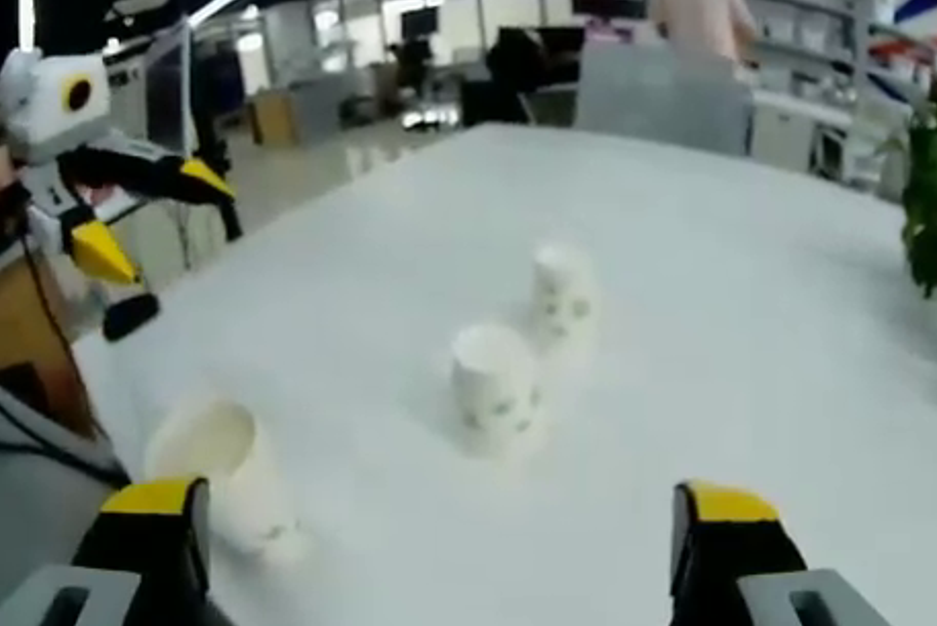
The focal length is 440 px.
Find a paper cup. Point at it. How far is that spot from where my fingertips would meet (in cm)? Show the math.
Where the fingertips would meet: pixel (471, 472), depth: about 12.8 cm
Paper cup: pixel (566, 298), depth: about 35.1 cm
Ahead = object depth - fingertip depth = 35.1 - 12.8 = 22.3 cm
Right of the fingertips: about 9.8 cm
Down from the fingertips: about -5.2 cm
Distance = sqrt(ahead^2 + right^2 + down^2) = sqrt(22.3^2 + 9.8^2 + (-5.2)^2) = 24.9 cm
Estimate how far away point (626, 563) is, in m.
0.21
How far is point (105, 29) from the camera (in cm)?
371.7
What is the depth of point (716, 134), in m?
0.89
